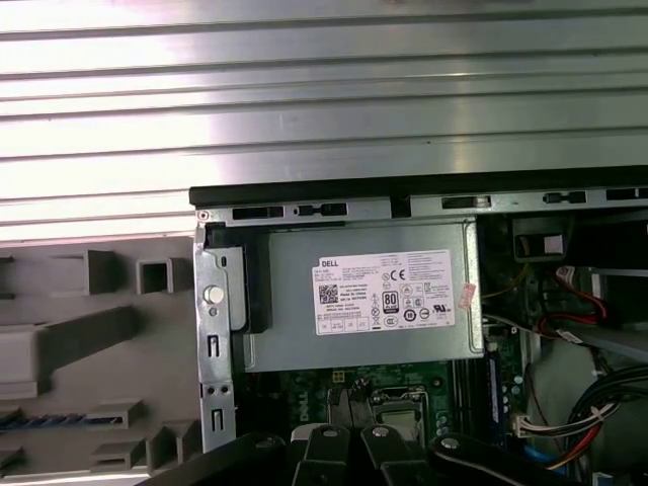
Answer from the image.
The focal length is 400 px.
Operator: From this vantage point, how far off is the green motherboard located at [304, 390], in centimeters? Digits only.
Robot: 35.9
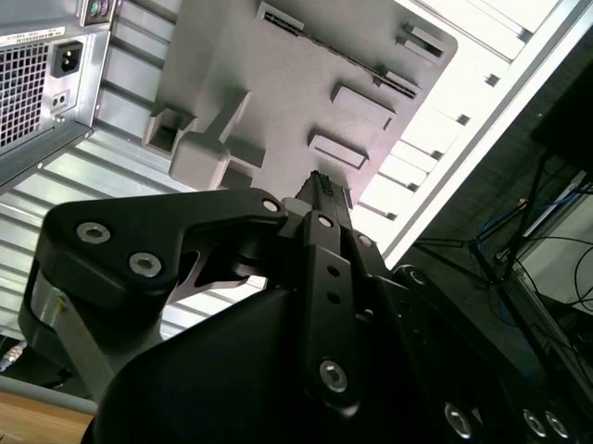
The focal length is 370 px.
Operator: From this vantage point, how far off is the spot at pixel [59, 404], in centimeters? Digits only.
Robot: 83.8
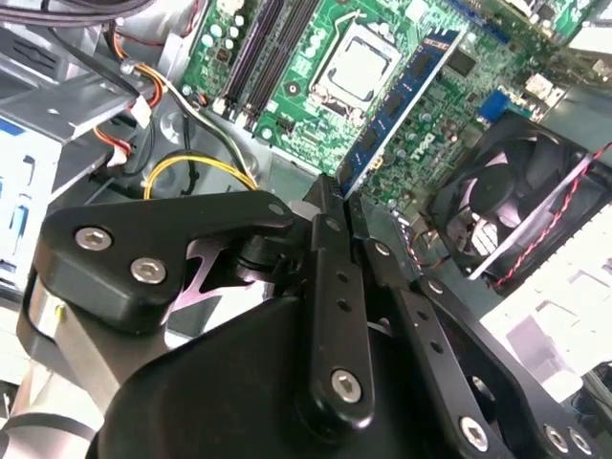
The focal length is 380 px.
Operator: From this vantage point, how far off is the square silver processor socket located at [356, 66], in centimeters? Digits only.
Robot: 29.0
